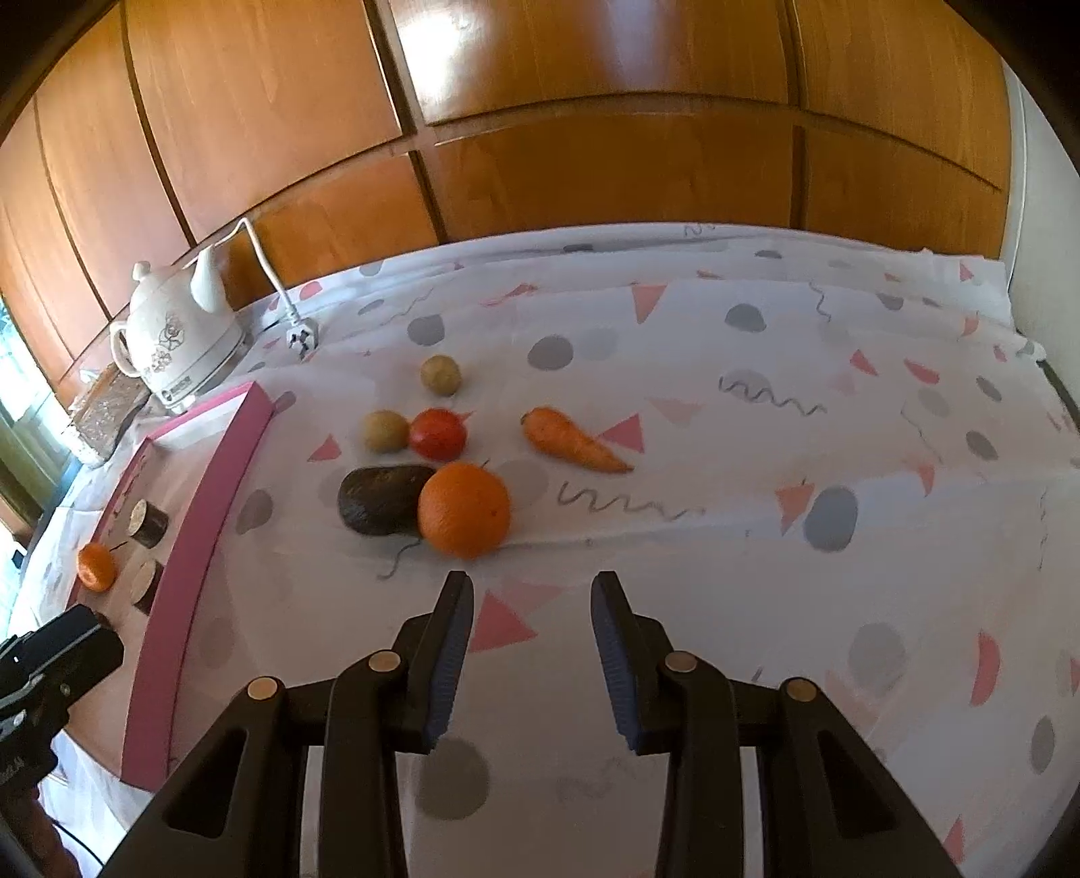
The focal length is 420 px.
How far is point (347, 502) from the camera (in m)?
0.179
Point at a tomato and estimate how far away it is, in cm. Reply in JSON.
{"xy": [437, 434], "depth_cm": 20.7}
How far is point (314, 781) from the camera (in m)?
0.110
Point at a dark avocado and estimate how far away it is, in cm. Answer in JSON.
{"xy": [382, 500], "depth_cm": 17.6}
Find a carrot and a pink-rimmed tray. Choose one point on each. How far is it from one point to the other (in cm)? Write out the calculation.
Carrot: at (574, 441), depth ≈ 19.8 cm
Pink-rimmed tray: at (203, 534), depth ≈ 19.3 cm
Difference across the image ≈ 22.6 cm
Depth difference = 19.8 - 19.3 = 0.5 cm
Distance = sqrt(difference across the image^2 + depth difference^2) = sqrt(22.6^2 + 0.5^2) = 22.6 cm
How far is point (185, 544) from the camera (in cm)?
17.5
